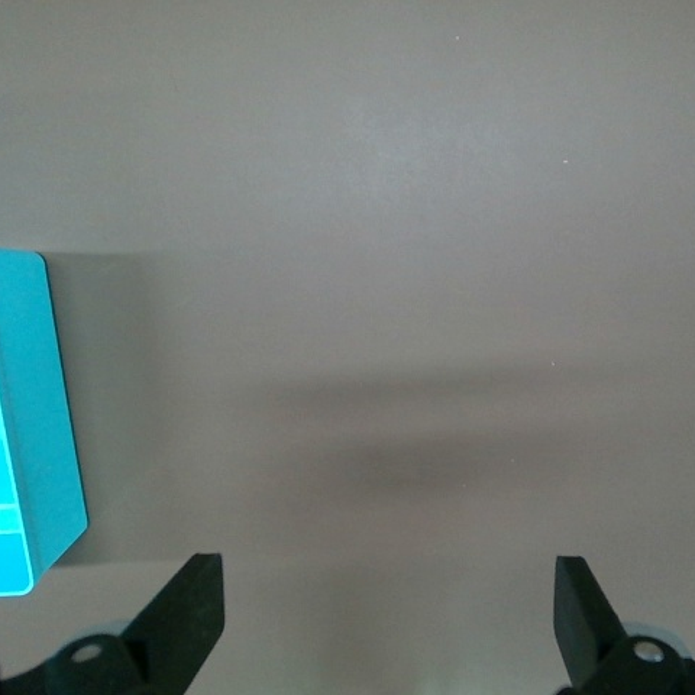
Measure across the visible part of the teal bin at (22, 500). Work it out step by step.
Physical size ≈ 31.5 cm
Opposite edges: (23, 252), (23, 594)
Apparent size = 594 - 252 = 342 px
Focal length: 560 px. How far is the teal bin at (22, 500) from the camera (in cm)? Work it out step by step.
Depth = focal length * physical size / apparent size = 560 * 31.5 / 342 = 51.6 cm
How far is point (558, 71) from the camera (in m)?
0.516
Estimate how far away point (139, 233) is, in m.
0.549
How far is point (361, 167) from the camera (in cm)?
53.5
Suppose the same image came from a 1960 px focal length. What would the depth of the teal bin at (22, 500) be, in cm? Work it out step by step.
Depth = focal length * physical size / apparent size = 1960 * 31.5 / 342 = 180.5 cm
